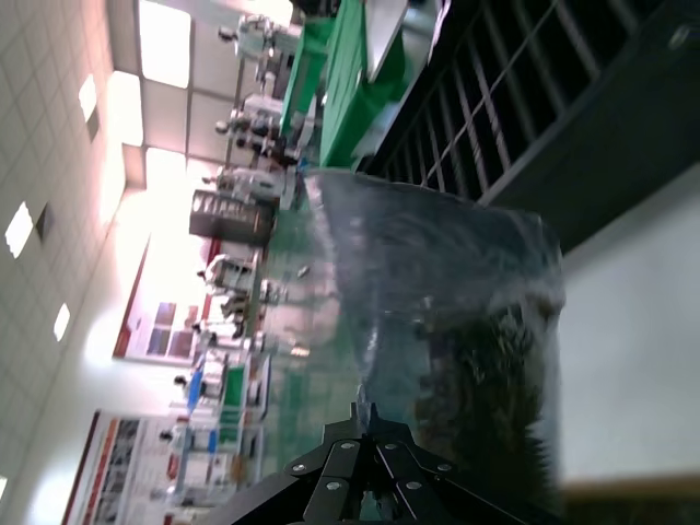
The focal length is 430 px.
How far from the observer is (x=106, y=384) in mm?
7434

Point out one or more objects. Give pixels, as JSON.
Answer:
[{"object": "bag", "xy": [459, 329]}]

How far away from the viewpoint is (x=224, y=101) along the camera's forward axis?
8.060m

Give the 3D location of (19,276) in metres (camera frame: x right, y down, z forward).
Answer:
(-4.348, 0.208, 5.628)

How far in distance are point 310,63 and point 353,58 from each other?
131.88 inches

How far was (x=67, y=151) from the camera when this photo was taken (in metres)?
6.323

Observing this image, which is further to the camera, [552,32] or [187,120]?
[187,120]

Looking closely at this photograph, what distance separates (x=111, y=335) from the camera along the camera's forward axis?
7.846 metres

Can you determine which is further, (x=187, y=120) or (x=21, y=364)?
(x=187, y=120)

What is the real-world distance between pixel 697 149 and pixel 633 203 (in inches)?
3.03

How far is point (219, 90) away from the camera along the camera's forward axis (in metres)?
7.881

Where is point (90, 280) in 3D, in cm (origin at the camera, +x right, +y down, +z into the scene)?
(-488.7, 38.2, 810.4)

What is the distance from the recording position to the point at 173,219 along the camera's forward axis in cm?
927.2

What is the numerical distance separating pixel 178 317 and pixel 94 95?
4.148 metres

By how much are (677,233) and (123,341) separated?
28.882 ft

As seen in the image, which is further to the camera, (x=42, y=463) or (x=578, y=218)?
(x=42, y=463)

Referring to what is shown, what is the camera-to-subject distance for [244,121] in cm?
624.2

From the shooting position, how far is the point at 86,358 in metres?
7.548
